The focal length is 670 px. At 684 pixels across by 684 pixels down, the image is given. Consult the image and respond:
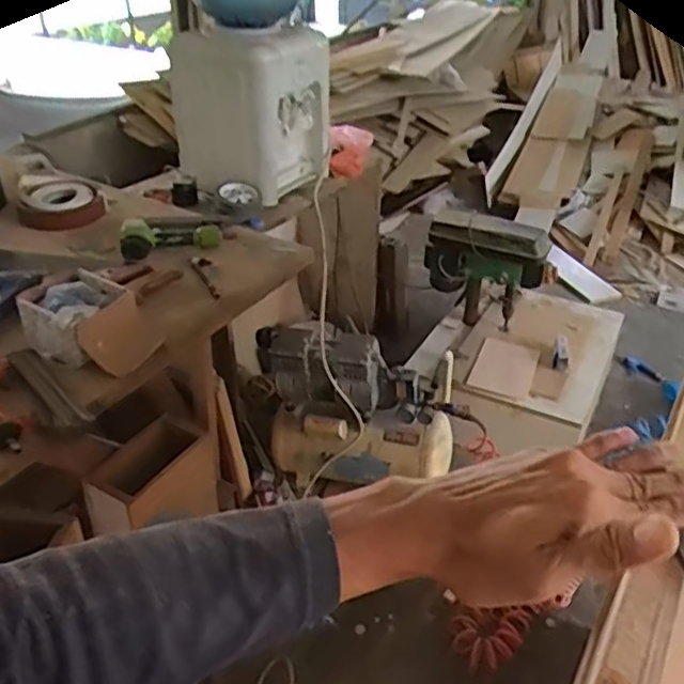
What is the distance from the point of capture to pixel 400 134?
2.497 m

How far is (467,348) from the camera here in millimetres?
2008

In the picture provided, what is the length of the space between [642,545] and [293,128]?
4.733 feet

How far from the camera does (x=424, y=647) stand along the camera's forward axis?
1.501 m

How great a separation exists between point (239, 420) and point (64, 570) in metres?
1.678

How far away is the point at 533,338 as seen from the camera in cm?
208.4

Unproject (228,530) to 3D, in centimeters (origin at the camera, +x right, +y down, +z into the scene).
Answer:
(-5.8, 9.5, 33.9)

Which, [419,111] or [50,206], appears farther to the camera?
[419,111]

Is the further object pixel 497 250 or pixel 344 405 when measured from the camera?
pixel 497 250

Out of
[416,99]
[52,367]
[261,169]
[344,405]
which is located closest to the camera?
[52,367]

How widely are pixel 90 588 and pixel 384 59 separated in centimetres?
252.6

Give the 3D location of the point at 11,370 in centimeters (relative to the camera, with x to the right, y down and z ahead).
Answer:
(-48.4, 4.1, 98.2)

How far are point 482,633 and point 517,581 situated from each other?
4.254 feet

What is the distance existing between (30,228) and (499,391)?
1289 mm

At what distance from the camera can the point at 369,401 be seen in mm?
1704

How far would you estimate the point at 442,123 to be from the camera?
2.652m

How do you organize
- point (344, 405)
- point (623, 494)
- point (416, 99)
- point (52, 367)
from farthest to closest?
point (416, 99) → point (344, 405) → point (52, 367) → point (623, 494)

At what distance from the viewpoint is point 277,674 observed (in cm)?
144.9

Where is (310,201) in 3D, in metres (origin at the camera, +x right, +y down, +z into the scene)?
(-0.077, -0.344, 1.645)

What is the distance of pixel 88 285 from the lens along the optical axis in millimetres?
1039

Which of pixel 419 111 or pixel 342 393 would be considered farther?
pixel 419 111

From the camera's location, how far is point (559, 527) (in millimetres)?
326

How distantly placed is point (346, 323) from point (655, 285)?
1.395m
